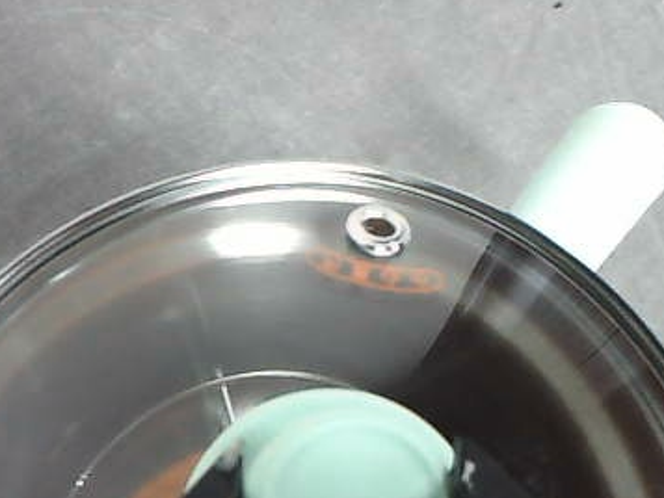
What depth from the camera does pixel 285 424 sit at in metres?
0.116

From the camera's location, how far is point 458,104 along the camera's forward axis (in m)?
0.387

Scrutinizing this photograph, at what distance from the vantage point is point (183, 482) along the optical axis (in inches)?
6.87

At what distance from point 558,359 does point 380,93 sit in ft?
0.765

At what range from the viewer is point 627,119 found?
0.240 meters

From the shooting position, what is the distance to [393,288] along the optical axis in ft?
0.591

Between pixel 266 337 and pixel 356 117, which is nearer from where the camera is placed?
pixel 266 337

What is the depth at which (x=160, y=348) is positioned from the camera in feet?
0.583

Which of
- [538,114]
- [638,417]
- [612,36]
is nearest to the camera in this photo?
[638,417]

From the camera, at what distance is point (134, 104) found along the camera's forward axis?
36.4cm

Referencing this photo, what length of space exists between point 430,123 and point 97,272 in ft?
0.780

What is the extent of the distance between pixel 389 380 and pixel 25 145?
227 millimetres

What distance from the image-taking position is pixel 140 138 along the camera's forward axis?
14.07 inches

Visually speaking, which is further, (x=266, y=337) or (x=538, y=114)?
(x=538, y=114)

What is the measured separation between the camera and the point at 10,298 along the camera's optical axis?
0.529ft

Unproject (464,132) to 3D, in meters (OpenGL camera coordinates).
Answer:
(0.059, 0.052, -0.380)

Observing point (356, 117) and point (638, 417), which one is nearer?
point (638, 417)

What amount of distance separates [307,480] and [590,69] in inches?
13.55

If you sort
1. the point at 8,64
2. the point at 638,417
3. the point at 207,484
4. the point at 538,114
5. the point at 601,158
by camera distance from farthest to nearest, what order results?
the point at 538,114 > the point at 8,64 > the point at 601,158 > the point at 638,417 > the point at 207,484

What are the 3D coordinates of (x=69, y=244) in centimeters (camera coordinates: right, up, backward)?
(-5.1, 0.1, -16.5)

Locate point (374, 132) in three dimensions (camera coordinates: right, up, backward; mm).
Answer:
(19, 51, -374)

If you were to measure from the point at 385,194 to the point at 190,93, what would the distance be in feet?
0.703

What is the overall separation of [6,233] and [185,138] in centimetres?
8.1
